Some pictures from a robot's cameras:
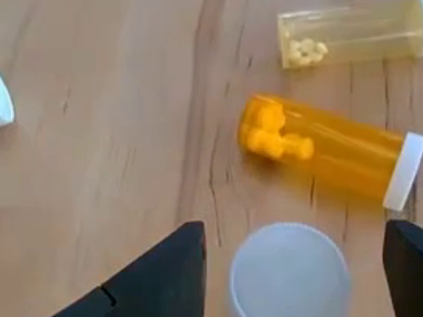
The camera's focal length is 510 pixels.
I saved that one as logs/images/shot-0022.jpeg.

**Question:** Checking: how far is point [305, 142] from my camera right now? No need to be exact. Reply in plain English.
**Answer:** 18 cm or so.

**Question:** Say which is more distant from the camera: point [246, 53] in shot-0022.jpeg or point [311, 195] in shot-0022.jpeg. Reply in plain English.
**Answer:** Point [246, 53] in shot-0022.jpeg is the more distant one.

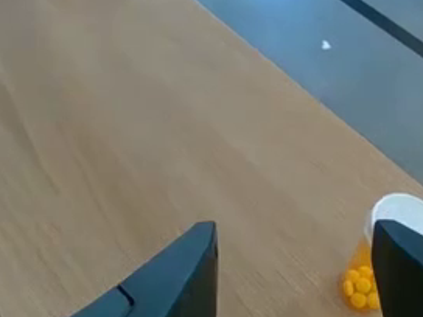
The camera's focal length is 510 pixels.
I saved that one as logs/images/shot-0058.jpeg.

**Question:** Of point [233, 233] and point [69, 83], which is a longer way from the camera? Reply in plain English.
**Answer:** Point [69, 83].

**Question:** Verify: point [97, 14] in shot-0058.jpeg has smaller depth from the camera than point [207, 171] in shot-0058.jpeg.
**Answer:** No.

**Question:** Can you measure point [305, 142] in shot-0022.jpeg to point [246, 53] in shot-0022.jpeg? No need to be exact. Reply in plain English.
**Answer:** My estimate is 6 cm.

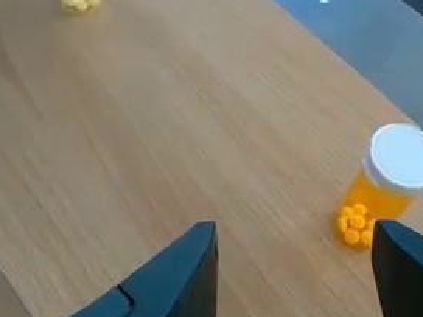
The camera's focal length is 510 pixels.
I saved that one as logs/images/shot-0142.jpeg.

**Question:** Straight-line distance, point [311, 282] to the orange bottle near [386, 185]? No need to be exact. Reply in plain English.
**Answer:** 6 cm or so.

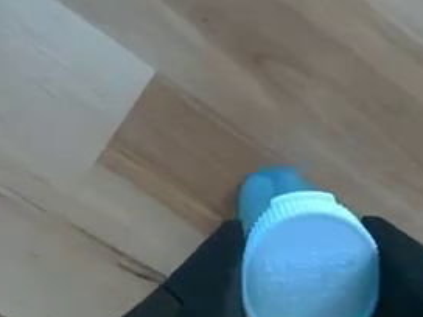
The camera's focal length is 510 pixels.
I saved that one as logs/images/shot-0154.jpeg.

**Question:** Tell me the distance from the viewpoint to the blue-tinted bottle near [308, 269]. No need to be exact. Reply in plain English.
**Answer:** Approximately 9 cm.

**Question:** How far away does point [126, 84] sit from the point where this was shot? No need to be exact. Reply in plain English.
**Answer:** About 15 cm.

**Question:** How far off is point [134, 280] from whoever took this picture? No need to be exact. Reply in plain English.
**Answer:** The depth is 16 cm.

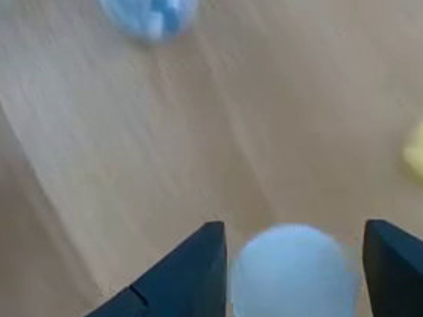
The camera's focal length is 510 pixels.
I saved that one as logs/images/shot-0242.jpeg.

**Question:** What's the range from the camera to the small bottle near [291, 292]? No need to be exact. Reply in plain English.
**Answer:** The depth is 9 cm.

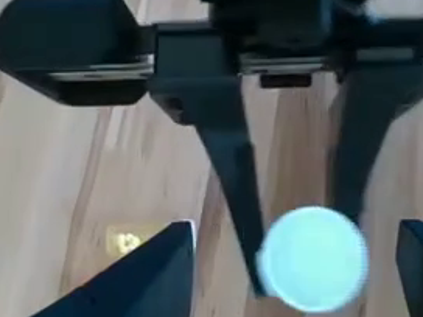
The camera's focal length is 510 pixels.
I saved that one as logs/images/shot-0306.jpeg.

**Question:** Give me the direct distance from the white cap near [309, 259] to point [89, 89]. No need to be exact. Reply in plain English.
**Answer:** Roughly 10 cm.

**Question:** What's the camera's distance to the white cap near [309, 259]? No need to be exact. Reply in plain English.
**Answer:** I'd estimate 13 cm.

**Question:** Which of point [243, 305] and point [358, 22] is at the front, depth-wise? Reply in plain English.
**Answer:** Point [358, 22], I think.

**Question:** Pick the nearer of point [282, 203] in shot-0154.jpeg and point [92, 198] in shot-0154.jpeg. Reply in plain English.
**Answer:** Point [282, 203] in shot-0154.jpeg sits closer.

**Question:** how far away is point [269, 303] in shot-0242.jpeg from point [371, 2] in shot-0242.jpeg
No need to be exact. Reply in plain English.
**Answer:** I get 13 cm.

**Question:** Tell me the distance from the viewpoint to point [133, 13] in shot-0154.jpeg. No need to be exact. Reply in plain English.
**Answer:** I'd say 15 cm.

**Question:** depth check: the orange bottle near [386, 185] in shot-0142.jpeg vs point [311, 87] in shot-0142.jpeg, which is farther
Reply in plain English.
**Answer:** That would be point [311, 87] in shot-0142.jpeg.

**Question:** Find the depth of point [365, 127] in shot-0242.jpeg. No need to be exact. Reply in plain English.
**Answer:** Point [365, 127] in shot-0242.jpeg sits about 17 cm away.

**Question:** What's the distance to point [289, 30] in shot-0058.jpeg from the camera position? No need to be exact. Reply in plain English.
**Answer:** 175 cm or so.

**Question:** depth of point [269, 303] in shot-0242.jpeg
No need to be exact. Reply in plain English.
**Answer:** Close to 9 cm.

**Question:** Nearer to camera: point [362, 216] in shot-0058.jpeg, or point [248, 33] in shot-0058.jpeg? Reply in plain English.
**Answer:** The nearer one is point [362, 216] in shot-0058.jpeg.

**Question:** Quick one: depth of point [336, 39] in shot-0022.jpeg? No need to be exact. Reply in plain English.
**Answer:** Roughly 20 cm from the viewpoint.

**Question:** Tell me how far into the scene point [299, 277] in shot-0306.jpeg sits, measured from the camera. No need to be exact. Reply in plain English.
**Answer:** Estimated at 13 cm.

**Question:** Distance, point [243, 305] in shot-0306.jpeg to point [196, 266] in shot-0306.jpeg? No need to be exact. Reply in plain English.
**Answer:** Looks like 4 cm.

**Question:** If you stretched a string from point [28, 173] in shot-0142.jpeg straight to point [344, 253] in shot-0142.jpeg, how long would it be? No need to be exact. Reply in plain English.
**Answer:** Estimated: 14 cm.

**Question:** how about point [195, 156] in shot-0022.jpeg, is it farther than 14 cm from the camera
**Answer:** Yes.

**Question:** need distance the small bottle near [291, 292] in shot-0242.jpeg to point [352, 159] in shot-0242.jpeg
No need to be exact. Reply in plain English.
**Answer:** Approximately 8 cm.

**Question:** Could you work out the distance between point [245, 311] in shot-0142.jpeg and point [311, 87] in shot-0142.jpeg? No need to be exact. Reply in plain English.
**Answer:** Approximately 12 cm.

